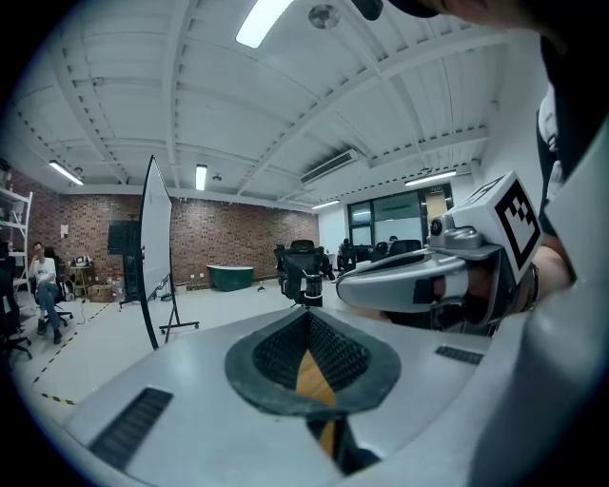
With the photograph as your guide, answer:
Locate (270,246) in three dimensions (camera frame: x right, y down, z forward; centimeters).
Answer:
(-119.7, 21.3, 479.5)

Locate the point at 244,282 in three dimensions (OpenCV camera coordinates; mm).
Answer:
(-1660, 1117, 3604)

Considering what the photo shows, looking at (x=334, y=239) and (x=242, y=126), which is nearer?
(x=242, y=126)

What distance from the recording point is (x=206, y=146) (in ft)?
6.528

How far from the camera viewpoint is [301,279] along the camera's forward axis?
5.677 ft

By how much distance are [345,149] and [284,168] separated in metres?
1.466

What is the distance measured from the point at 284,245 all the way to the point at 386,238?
3604mm

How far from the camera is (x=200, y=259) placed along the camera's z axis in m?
3.346

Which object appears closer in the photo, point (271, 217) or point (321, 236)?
point (271, 217)

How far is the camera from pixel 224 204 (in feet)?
12.598

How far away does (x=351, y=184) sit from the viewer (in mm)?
4220

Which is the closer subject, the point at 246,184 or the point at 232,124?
the point at 232,124

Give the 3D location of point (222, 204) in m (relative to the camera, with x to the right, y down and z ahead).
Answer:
(-2.455, -1.075, 3.803)

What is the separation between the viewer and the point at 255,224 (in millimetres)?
4477

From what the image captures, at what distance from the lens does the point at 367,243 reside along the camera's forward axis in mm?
5071

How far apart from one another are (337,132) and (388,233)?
3724mm

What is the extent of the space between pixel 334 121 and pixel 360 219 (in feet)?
13.147

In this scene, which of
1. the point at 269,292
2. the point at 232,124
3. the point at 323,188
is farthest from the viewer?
the point at 323,188

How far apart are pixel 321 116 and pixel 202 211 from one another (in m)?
3.684

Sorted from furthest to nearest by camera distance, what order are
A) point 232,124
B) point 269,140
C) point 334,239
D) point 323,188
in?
point 334,239
point 323,188
point 269,140
point 232,124

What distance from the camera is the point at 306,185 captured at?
137.14 inches

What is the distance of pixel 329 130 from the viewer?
1975mm

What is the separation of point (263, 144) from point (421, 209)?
458.4 cm
